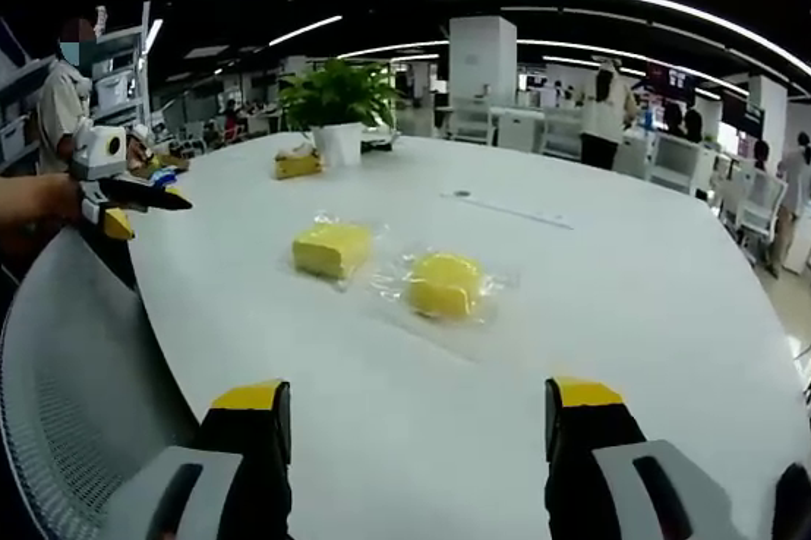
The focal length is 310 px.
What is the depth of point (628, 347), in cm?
25.5
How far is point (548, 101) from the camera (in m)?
4.67
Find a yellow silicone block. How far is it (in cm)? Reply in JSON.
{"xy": [328, 249], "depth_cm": 37.2}
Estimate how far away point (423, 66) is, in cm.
516.6
